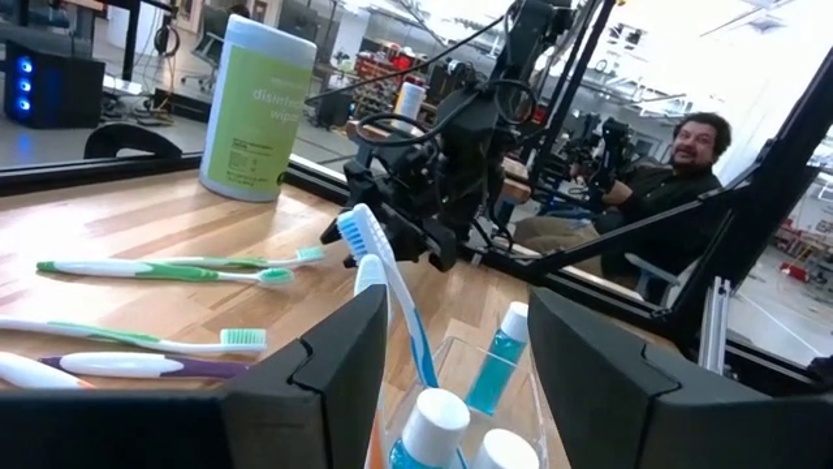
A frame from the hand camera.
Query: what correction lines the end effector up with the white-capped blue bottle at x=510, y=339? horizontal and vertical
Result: 6.3 cm to the right, 13.6 cm down
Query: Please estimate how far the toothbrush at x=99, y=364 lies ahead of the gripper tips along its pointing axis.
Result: 12.8 cm
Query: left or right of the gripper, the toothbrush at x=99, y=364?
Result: Left
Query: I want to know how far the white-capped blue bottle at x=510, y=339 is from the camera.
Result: 33.8 cm
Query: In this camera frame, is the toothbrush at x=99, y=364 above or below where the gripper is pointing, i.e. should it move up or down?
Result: Down
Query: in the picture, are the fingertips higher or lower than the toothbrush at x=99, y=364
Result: Higher
